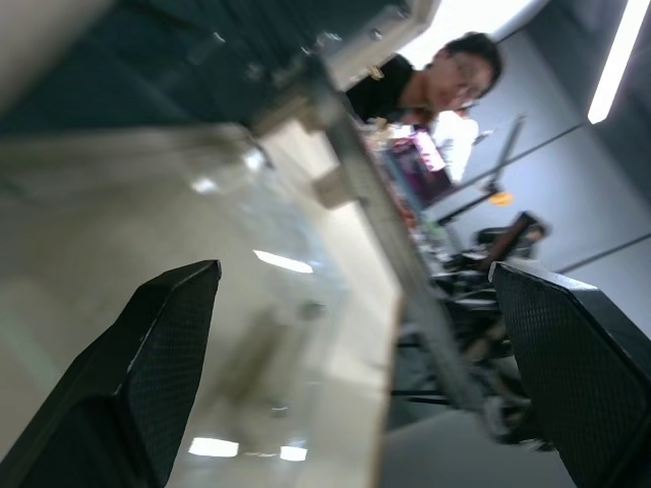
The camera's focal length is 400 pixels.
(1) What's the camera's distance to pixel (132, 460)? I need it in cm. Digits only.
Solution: 6.1
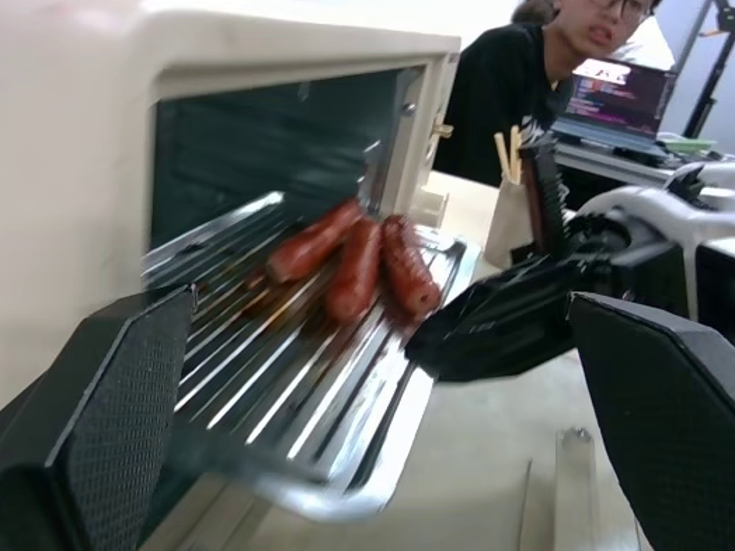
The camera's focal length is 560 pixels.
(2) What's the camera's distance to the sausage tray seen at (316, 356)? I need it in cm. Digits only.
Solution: 23.8
